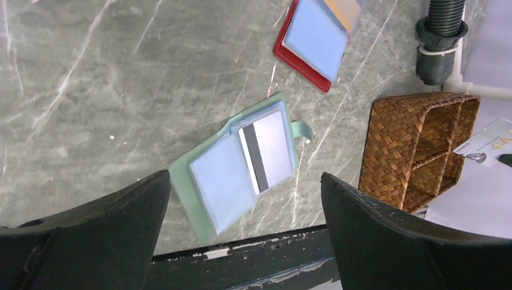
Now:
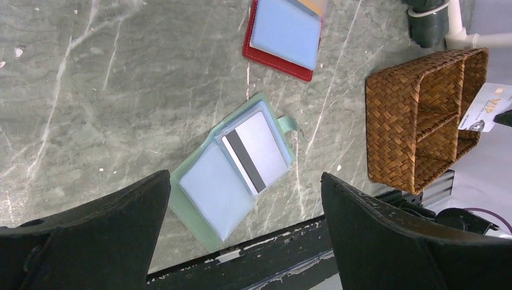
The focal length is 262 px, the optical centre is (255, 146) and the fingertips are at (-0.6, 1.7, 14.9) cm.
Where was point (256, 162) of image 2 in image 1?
[265, 161]
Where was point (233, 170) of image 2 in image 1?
[243, 164]
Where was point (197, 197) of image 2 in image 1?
[203, 185]
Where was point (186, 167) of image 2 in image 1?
[199, 152]
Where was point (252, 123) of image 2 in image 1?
[269, 121]
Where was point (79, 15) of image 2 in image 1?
out of view
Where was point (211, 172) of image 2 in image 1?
[222, 162]
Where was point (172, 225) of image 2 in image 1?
[169, 211]
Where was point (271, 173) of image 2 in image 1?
[276, 174]
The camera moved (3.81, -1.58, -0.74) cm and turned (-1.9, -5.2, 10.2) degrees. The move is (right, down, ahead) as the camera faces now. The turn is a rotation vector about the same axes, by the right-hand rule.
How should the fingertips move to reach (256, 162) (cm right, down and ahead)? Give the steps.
Match in image 1: (265, 161)
Lens distortion: small
With the camera's turn undone = (265, 161) rotated by (1.9, 5.2, -10.2) degrees = (291, 148)
Disparity in x = 291 − 256 = 35 px
Pixels from centre = 291 − 255 = 36 px
Depth = (focal length × move right − pixels from centre × move ahead) ÷ disparity = (262 × 3.81 − 36 × (-0.74)) ÷ 35 = (998.22 − (-26.64)) ÷ 35 = 1024.86 ÷ 35 = 29.3 cm
Right of the camera = (x − centre x) × depth ÷ focal length = (256 − 255) × 29.3 ÷ 262 = 0.1 cm
Down from the camera = (y − centre y) × depth ÷ focal length = (162 − 146) × 29.3 ÷ 262 = 1.8 cm
From the fingertips = (right, down, depth) − fingertips = (0.1, 1.8, 29.3) − (-0.6, 1.7, 14.9) = (0.7, 0.1, 14.4) cm
Would the fingertips close on that exact spot? no
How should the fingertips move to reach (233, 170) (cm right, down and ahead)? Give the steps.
Match in image 1: (243, 164)
Lens distortion: small
With the camera's turn undone = (243, 164) rotated by (1.9, 5.2, -10.2) degrees = (269, 155)
Disparity in x = 269 − 233 = 36 px
Pixels from centre = 269 − 255 = 14 px
Depth = (focal length × move right − pixels from centre × move ahead) ÷ disparity = (262 × 3.81 − 14 × (-0.74)) ÷ 36 = (998.22 − (-10.36)) ÷ 36 = 1008.58 ÷ 36 = 28.0 cm
Right of the camera = (x − centre x) × depth ÷ focal length = (233 − 255) × 28.0 ÷ 262 = -2.4 cm
Down from the camera = (y − centre y) × depth ÷ focal length = (170 − 146) × 28.0 ÷ 262 = 2.6 cm
From the fingertips = (right, down, depth) − fingertips = (-2.4, 2.6, 28.0) − (-0.6, 1.7, 14.9) = (-1.8, 0.9, 13.1) cm
Would the fingertips close on that exact spot? no
